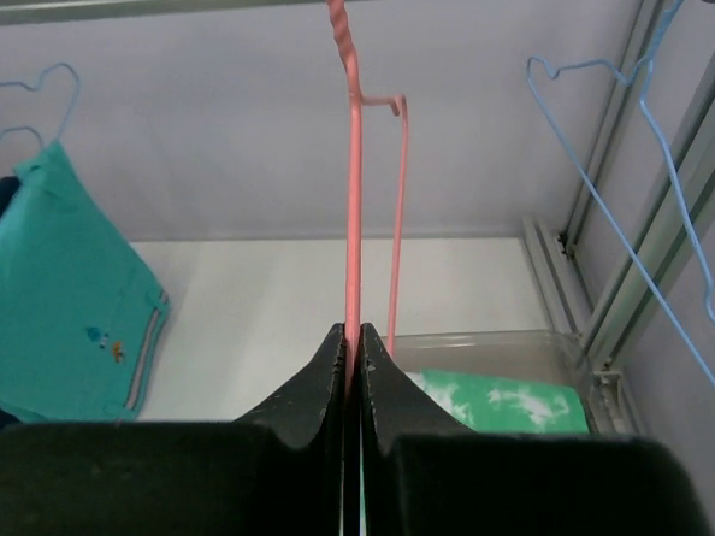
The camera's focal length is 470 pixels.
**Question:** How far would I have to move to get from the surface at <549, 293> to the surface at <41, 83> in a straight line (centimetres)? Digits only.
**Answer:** 80.8

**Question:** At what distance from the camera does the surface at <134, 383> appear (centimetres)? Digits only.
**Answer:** 63.2

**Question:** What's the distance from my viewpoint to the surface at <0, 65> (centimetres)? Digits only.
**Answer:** 67.3

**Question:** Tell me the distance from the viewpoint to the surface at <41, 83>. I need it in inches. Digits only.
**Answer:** 27.2

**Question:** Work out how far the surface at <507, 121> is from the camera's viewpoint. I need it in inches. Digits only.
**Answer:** 27.3

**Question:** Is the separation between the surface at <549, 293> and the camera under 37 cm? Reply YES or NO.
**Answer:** NO

